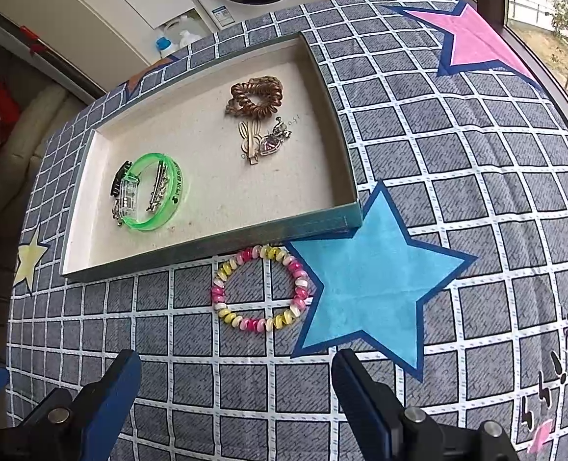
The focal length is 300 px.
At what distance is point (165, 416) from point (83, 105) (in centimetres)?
147.4

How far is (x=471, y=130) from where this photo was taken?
20.5cm

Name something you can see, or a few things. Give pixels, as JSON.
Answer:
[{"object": "pink-and-yellow bead bracelet", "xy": [260, 286]}]

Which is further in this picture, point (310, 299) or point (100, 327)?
point (100, 327)

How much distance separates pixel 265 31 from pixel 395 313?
36.0 cm

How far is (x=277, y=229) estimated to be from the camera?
19.8 cm

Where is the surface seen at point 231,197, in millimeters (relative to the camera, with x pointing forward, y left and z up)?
(245, 43, 28)

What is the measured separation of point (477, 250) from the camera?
0.175 m

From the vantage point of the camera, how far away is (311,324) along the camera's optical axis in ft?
0.629

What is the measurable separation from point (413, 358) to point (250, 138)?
213mm

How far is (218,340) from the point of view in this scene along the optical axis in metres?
0.206

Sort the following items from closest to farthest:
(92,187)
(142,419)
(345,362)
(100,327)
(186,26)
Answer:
(345,362)
(142,419)
(100,327)
(92,187)
(186,26)

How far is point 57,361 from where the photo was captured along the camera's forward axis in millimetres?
251

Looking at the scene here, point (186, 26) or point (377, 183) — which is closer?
point (377, 183)

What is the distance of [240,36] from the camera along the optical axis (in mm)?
346

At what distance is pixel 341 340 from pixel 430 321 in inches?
2.36

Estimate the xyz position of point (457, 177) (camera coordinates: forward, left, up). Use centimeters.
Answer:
(19.7, -13.1, 4.3)

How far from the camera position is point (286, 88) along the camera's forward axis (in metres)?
0.275
